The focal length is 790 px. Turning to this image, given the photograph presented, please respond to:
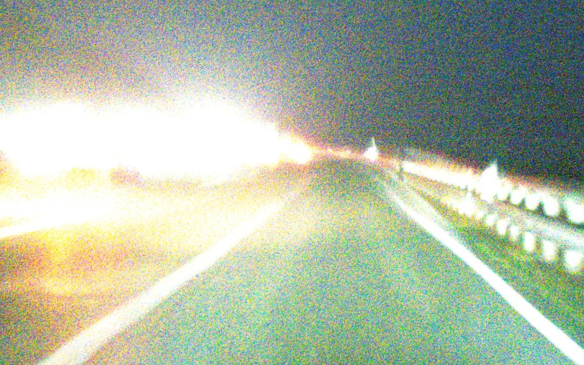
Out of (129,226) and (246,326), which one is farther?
(129,226)

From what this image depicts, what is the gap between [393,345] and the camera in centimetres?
634

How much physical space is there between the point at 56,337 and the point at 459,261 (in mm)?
6439

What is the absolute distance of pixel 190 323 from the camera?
22.7ft

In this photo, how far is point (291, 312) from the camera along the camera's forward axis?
295 inches

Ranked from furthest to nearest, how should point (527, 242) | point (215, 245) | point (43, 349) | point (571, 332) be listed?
point (527, 242) → point (215, 245) → point (571, 332) → point (43, 349)

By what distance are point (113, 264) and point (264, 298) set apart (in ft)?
9.82

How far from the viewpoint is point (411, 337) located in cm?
660

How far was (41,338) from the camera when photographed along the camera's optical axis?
6415 millimetres

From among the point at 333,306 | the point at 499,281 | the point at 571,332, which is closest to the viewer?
the point at 571,332

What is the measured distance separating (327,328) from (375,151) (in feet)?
195

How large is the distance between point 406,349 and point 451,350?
1.25ft

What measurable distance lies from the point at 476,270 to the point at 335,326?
12.9 ft

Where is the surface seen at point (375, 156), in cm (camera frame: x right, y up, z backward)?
(698, 203, -6599)

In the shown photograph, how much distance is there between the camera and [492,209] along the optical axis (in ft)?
52.7

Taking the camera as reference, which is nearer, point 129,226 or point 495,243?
point 495,243

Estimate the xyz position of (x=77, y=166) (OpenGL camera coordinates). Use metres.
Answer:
(-6.59, 0.49, -24.82)

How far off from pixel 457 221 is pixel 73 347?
13008mm

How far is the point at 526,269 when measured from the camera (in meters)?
10.9

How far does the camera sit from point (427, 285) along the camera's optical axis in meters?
9.37

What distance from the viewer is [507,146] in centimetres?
1600

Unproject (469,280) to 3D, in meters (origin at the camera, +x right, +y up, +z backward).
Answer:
(2.17, -1.14, -9.58)

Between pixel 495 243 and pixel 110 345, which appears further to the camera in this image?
pixel 495 243
